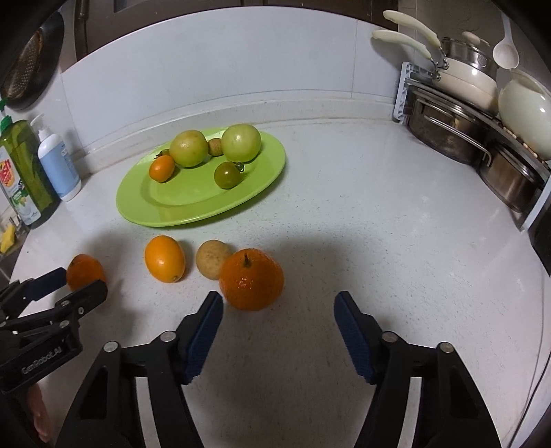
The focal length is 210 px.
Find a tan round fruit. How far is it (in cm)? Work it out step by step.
Position in the image: (212, 259)
Endpoints: (201, 274), (221, 241)
Span in pixels = √((221 - 201)² + (274 - 241)²) = 39 px
Actual span ≈ 2.8 cm
Depth = focal length × actual span / span in pixels = 210 × 2.8 / 39 = 15.1 cm
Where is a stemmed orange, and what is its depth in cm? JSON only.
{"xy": [251, 280], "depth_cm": 11.7}
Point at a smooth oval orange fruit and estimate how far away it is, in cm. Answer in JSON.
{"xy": [164, 258], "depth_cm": 13.5}
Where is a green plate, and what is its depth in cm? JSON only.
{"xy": [162, 210], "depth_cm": 18.8}
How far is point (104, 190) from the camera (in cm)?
25.4
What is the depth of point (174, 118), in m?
0.31
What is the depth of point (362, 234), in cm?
18.1
